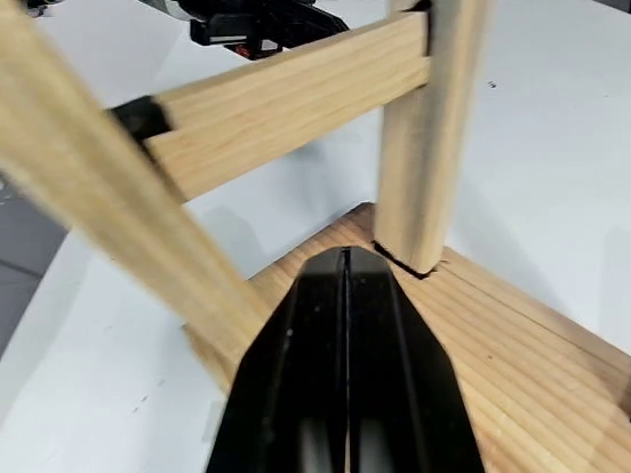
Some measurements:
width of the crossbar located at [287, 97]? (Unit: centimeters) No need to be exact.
3 cm
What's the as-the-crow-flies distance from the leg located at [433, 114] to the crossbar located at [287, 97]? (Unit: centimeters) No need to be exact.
6 cm
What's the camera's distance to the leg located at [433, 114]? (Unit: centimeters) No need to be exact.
14 cm
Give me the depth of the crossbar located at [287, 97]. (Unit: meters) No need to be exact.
0.11 m
